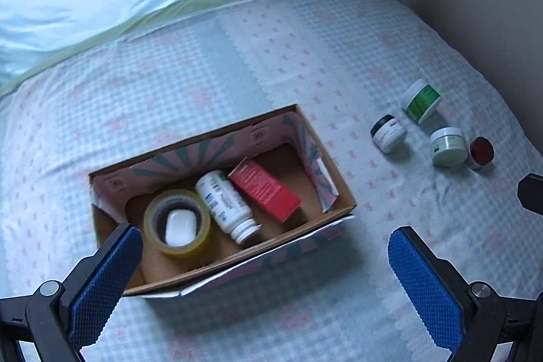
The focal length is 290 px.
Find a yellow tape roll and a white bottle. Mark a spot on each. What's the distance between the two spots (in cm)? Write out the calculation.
Yellow tape roll: at (178, 223), depth: about 40.3 cm
White bottle: at (227, 206), depth: about 38.9 cm
Offset across the image: about 8.1 cm
Depth offset = 40.3 - 38.9 = 1.4 cm
Distance = sqrt(offset across the image^2 + depth offset^2) = sqrt(8.1^2 + 1.4^2) = 8.2 cm
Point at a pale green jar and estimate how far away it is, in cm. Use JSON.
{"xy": [448, 147], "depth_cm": 42.3}
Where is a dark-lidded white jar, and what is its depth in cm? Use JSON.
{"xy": [388, 132], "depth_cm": 44.9}
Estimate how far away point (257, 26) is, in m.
0.64
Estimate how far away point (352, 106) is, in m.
0.53
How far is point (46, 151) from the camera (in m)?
0.48
